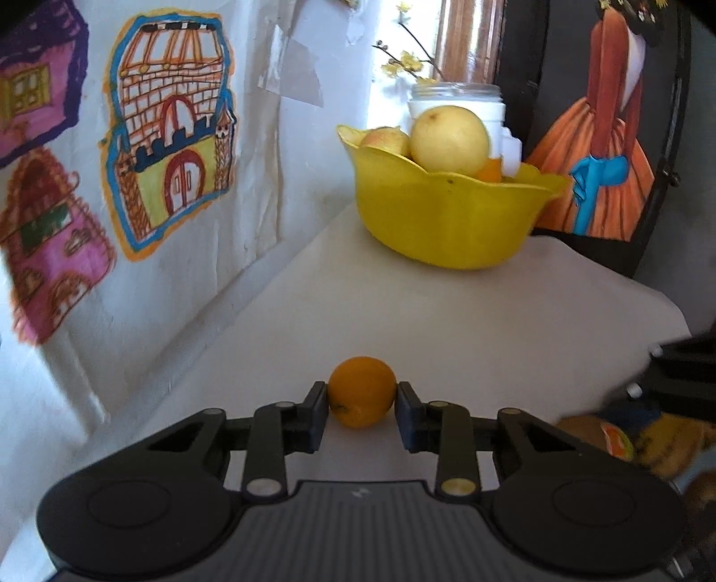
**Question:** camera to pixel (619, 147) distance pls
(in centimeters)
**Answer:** 57.7cm.

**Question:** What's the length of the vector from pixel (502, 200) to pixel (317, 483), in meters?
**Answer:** My estimate is 0.212m.

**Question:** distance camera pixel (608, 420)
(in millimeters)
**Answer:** Its depth is about 117mm.

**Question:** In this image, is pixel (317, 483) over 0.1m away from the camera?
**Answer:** No.

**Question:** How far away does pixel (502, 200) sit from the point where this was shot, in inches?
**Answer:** Maybe 8.1in.

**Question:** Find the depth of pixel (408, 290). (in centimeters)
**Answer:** Around 25.5cm.

